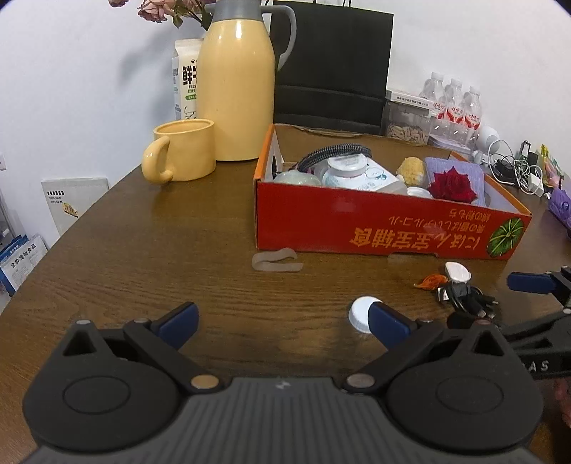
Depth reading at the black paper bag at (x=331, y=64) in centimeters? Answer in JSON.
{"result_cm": 46.0}
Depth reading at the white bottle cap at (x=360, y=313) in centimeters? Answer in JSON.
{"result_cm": 18.5}
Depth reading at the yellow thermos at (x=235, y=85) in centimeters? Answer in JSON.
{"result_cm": 36.7}
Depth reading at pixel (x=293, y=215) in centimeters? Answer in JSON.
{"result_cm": 22.5}
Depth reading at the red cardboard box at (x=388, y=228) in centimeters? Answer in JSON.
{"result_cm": 23.1}
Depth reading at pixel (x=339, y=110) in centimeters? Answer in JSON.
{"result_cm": 51.2}
